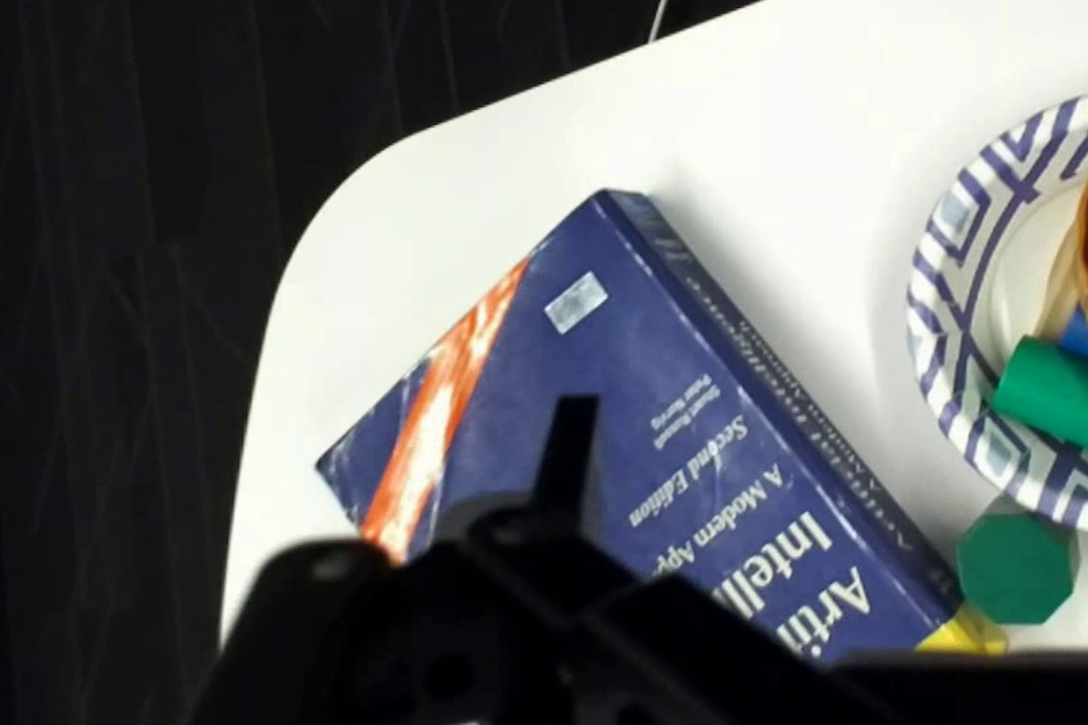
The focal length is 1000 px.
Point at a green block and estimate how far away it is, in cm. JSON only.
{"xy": [1016, 565], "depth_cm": 34.7}
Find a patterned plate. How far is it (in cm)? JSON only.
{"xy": [958, 234], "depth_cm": 36.5}
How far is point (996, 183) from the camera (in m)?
0.357
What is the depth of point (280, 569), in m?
0.107
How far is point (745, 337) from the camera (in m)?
0.407
